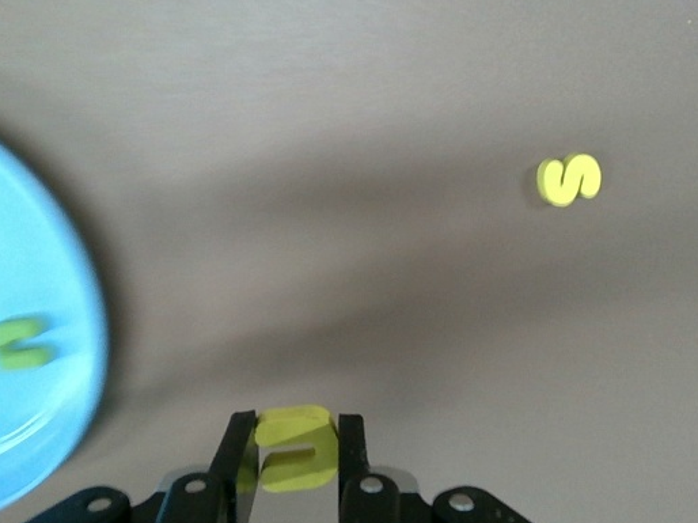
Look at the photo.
Question: Give me the direct distance from the spot at column 67, row 355 to the spot at column 533, row 253. Give it in centimetres.
Answer: 21.2 cm

Question: Between the spot at column 144, row 503 and the spot at column 557, row 294, which is at greater depth?
Answer: The spot at column 557, row 294

Question: What depth does the camera see the spot at column 67, row 355 at, in centimetres?
Answer: 22.7 cm

Question: From the viewpoint of this shot, is the spot at column 4, row 454 under 20 cm away?
Answer: No

Question: How far does the camera sit from the spot at column 485, row 307, in centimetres?
Answer: 24.5 cm

Question: Distance of the spot at column 533, row 253 from the lens, in centimetres?
Answer: 24.0 cm

